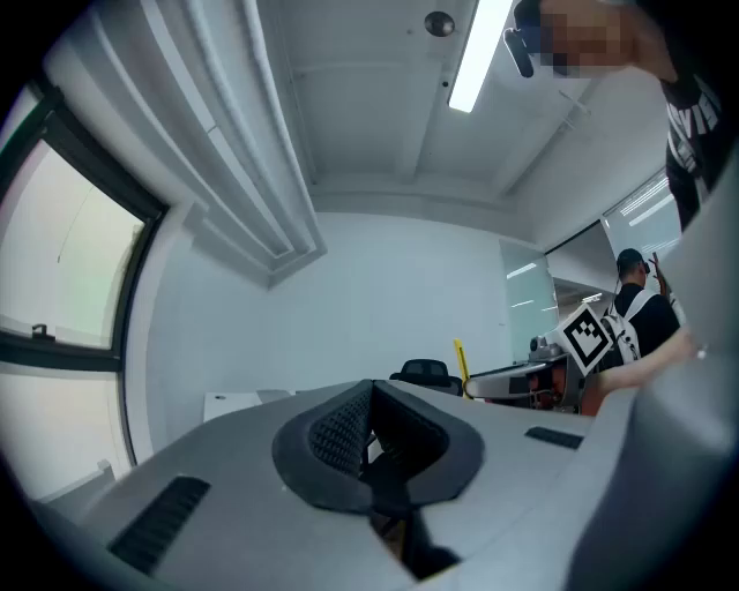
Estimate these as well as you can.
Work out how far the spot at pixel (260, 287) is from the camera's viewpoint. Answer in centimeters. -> The spot at pixel (260, 287) is at a depth of 142.0 centimeters.
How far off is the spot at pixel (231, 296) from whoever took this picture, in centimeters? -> The range from the camera to the spot at pixel (231, 296) is 105.0 centimeters.
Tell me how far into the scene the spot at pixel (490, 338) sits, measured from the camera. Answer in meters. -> From where the picture was taken, the spot at pixel (490, 338) is about 1.480 meters away.
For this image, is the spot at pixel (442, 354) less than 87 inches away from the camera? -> yes
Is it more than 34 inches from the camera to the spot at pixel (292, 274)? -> yes
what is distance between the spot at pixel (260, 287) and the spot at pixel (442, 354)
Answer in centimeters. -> The Euclidean distance from the spot at pixel (260, 287) to the spot at pixel (442, 354) measures 174.1 centimeters.
